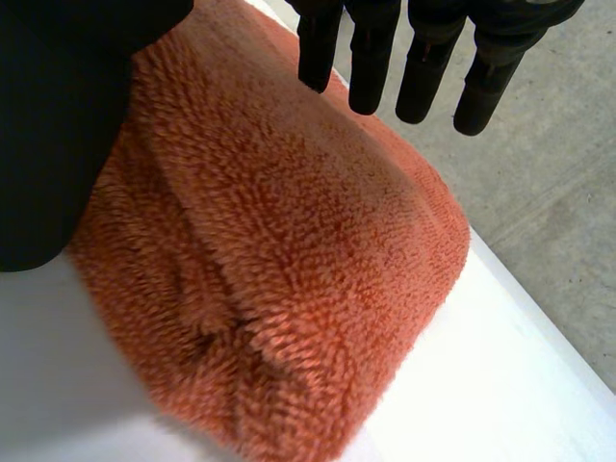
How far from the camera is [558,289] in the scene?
54.7 centimetres

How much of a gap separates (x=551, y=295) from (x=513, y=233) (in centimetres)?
10.5

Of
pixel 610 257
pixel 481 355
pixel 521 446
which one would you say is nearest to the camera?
pixel 521 446

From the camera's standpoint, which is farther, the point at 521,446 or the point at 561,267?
the point at 561,267

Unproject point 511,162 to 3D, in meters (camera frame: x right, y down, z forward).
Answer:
(0.329, -0.105, 0.600)

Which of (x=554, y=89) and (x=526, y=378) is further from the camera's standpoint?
(x=554, y=89)

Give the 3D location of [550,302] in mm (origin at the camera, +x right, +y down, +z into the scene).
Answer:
(360, 110, 552)

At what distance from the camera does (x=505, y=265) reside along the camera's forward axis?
59.1 cm

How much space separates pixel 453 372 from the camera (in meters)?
0.199

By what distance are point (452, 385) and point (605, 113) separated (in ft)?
1.793

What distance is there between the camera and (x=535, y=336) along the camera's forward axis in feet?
1.239

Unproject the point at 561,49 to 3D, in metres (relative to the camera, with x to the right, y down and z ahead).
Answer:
(0.390, -0.271, 0.570)

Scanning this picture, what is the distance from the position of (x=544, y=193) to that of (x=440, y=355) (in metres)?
0.481

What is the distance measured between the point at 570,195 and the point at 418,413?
1.755ft

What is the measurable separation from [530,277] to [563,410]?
0.331 m

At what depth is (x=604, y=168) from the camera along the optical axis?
52.6cm

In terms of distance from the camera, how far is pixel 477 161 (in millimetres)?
632

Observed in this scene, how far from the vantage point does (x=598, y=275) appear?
1.708 ft

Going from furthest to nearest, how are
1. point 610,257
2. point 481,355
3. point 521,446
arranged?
point 610,257 → point 481,355 → point 521,446

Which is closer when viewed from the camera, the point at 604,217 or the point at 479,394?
the point at 479,394

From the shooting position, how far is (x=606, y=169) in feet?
1.721

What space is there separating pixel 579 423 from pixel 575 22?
1.861 feet

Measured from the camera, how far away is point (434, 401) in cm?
16.9
